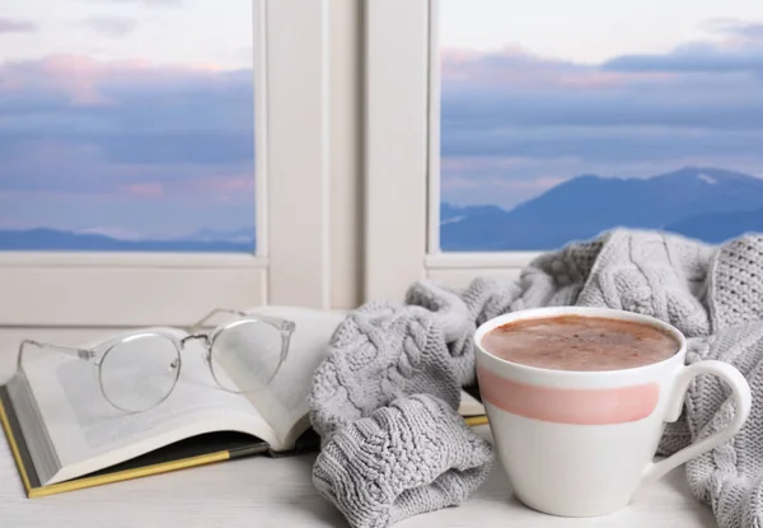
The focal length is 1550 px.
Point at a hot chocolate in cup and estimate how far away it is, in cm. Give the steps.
Location: (589, 403)
Edges: (482, 398), (747, 411)
Size in pixels = sqrt((747 - 482)^2 + (411 - 398)^2) = 265 px
True size: about 12.2 cm
Distance from the camera = focal length * true size / size in pixels = 1550 * 12.2 / 265 = 71.4 cm
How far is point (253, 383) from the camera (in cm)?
84.0
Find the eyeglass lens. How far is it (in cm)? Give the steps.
Location: (140, 372)
Edges: (106, 397), (174, 345)
Size in pixels = sqrt((174 - 106)^2 + (397 - 345)^2) = 86 px
True size: about 4.8 cm
Distance from the camera = focal length * true size / size in pixels = 1550 * 4.8 / 86 = 86.5 cm
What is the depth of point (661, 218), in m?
1.105
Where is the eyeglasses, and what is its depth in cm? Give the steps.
Location: (162, 359)
Edges: (19, 369), (286, 346)
Size in pixels = sqrt((286 - 19)^2 + (369 - 346)^2) = 268 px
True size: about 14.9 cm
Distance from the camera = focal length * true size / size in pixels = 1550 * 14.9 / 268 = 86.2 cm
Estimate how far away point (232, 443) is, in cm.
80.2
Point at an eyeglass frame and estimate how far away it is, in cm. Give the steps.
Location: (177, 344)
Edges: (17, 367), (291, 333)
Size in pixels = sqrt((291 - 17)^2 + (367 - 333)^2) = 276 px
True size: about 15.2 cm
Distance from the camera = focal length * true size / size in pixels = 1550 * 15.2 / 276 = 85.4 cm
